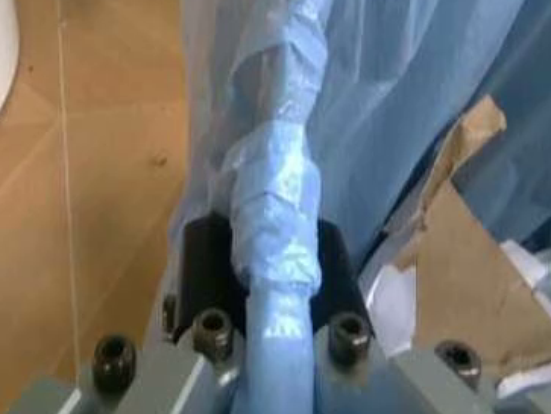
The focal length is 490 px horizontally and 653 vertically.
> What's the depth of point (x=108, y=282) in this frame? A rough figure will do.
0.48 metres
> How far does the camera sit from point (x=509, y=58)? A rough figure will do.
0.19 metres
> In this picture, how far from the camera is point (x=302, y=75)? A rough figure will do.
0.10 metres
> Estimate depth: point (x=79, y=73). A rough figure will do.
0.57 metres
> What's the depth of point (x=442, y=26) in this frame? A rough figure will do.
0.15 metres
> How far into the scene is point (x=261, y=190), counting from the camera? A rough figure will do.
0.09 metres
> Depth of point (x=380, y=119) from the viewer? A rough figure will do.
0.16 metres
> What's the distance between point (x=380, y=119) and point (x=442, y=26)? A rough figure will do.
0.03 metres
